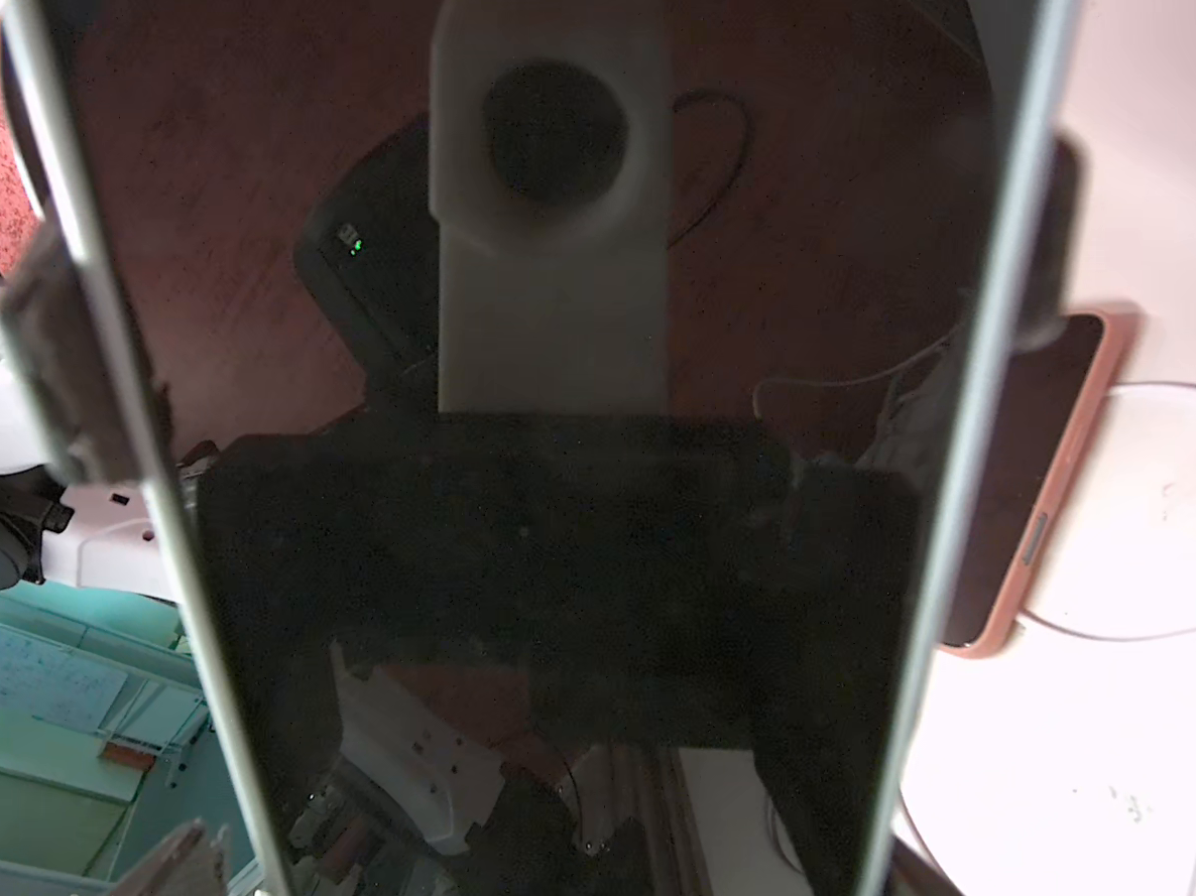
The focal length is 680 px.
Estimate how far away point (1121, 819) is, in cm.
22.4
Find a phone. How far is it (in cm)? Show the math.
Pixel: (1050, 393)
Edge pixels: (947, 651), (1085, 310)
Span in the image = sqrt((1085 - 947)**2 + (651 - 310)**2) = 368 px
Real span ~ 14.8 cm
Depth = focal length * real span / span in the image = 680 * 14.8 / 368 = 27.3 cm
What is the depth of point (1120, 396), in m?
0.279
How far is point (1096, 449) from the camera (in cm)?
27.8
